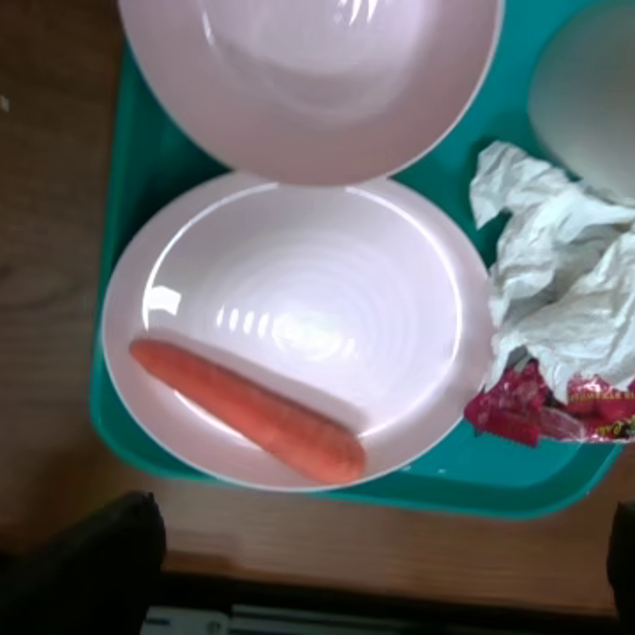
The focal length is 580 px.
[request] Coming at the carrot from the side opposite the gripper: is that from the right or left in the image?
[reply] left
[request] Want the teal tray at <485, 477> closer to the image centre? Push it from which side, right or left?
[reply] right
